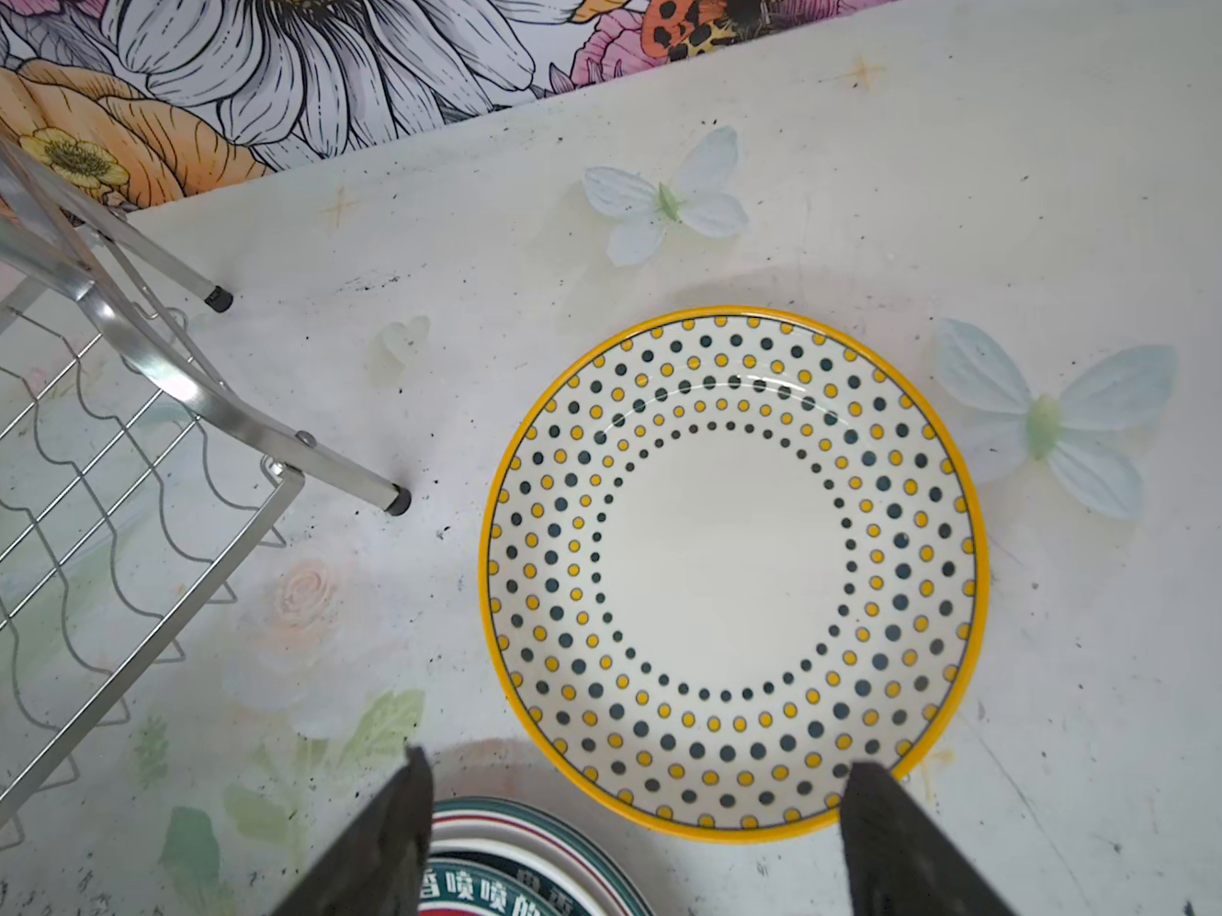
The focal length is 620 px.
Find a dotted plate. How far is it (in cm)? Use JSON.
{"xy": [725, 566], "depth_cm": 29.0}
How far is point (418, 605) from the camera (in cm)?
34.2
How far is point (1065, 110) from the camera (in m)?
0.365
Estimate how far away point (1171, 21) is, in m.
0.371
